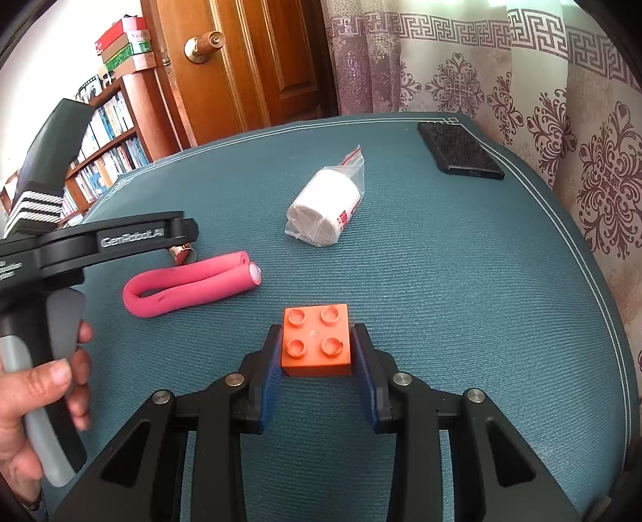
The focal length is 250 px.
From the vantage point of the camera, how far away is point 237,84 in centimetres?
45.6

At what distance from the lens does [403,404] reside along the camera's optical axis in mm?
66

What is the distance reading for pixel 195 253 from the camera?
7.20 inches

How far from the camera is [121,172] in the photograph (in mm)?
939

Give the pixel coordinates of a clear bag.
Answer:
(326,212)

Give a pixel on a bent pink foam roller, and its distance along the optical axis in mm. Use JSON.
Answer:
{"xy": [189, 283], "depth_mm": 148}

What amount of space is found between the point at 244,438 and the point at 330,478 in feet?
0.149

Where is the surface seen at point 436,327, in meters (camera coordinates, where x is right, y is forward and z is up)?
(0.061, 0.119, -0.035)

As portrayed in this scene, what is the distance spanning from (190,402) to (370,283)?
0.374 feet

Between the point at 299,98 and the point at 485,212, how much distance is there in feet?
2.216

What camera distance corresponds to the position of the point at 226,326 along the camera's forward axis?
0.461 ft

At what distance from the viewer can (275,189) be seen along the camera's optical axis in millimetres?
239

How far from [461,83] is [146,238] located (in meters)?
0.501

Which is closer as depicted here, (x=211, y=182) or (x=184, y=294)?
(x=184, y=294)

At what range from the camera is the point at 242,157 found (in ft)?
1.046

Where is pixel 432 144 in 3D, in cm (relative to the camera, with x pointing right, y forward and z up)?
(13.6, 25.9, 14.3)

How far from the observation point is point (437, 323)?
0.121m

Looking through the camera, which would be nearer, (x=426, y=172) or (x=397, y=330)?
(x=397, y=330)

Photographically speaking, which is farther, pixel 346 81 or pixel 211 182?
pixel 346 81

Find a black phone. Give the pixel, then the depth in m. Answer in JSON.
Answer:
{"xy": [460, 151], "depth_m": 0.236}
